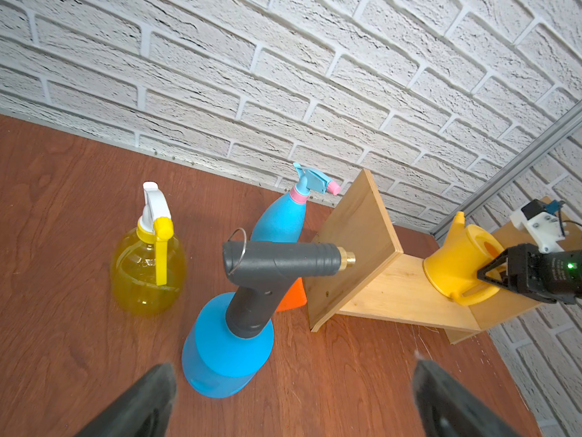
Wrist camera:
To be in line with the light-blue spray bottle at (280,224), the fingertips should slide 27 millimeters to the left.
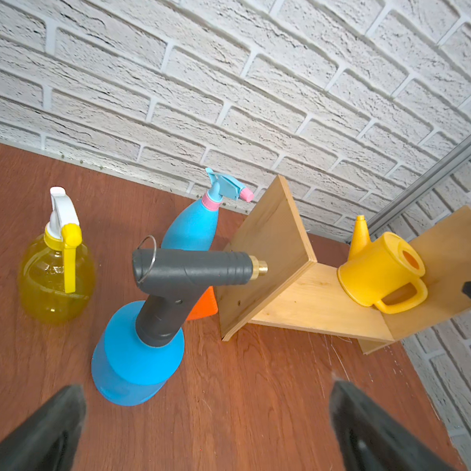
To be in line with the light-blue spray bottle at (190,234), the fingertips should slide 31 millimeters to the left.
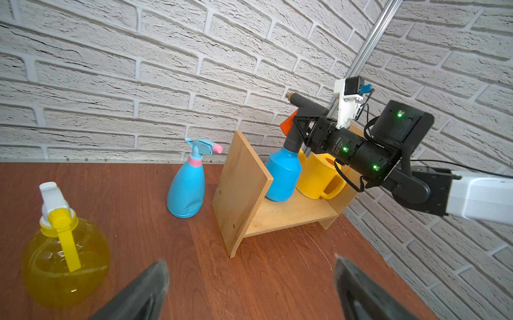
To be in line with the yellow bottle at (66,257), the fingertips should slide 199 millimeters to the left.
